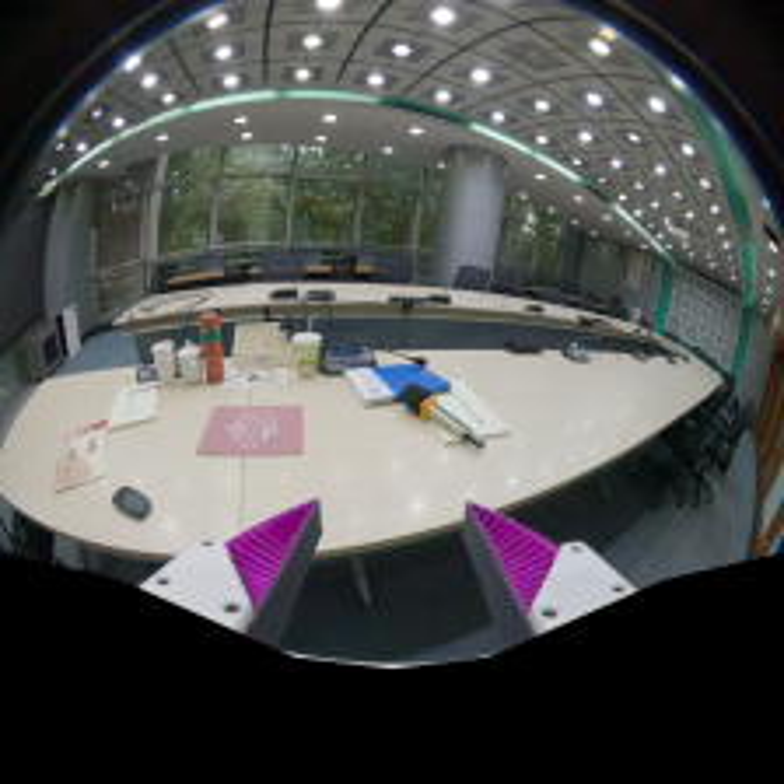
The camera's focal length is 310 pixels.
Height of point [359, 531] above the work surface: 0.0 cm.
